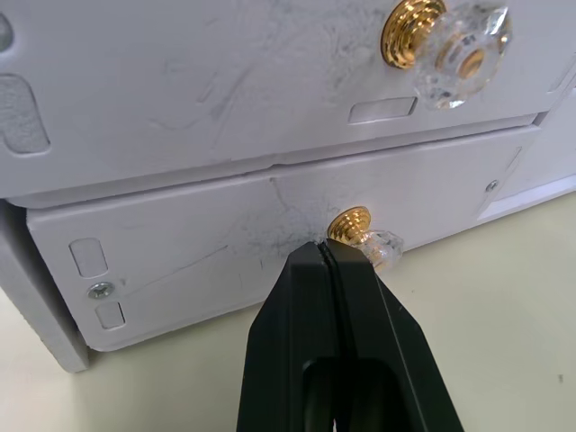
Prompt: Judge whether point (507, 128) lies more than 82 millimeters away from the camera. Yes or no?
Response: Yes.

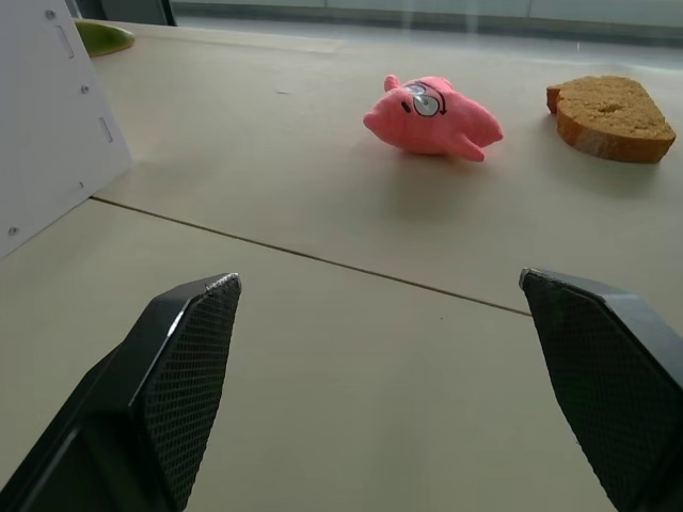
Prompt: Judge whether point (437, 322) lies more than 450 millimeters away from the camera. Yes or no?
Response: No.

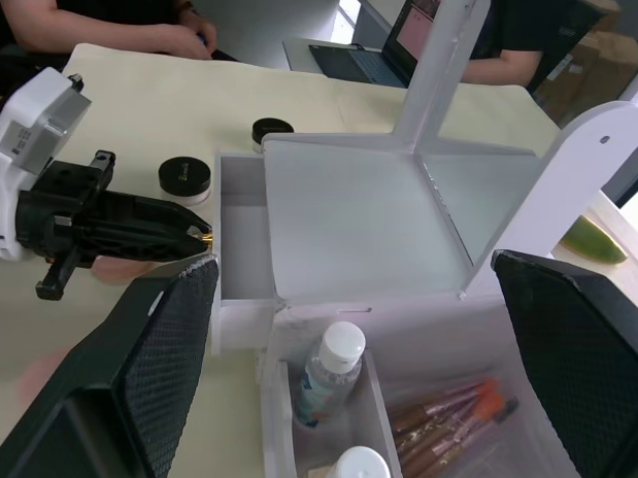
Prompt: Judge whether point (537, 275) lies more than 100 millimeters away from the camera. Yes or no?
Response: No.

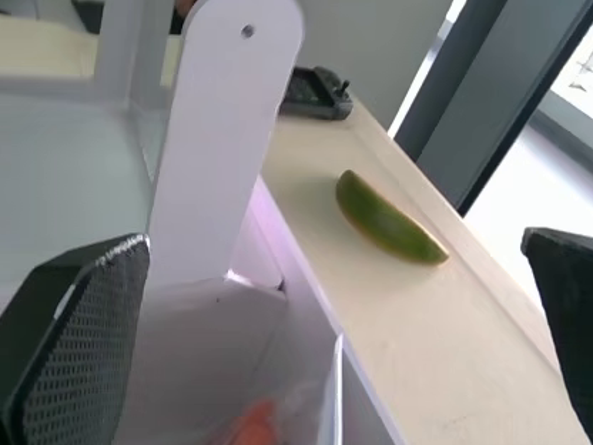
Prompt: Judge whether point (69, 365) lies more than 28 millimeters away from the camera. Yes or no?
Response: Yes.

